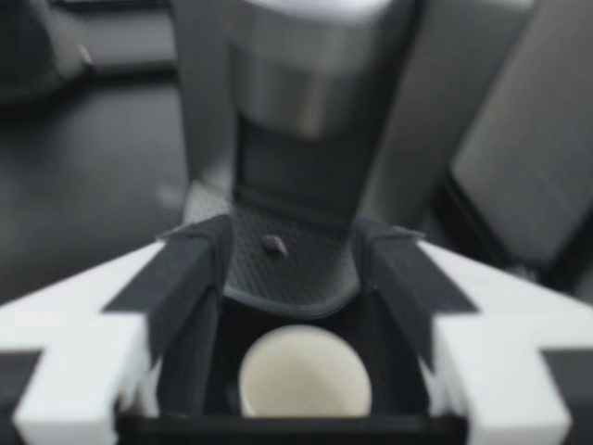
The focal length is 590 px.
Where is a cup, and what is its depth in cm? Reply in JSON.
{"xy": [299, 371], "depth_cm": 41.0}
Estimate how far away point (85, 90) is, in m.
0.660
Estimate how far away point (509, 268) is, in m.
0.550
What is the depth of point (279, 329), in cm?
48.4
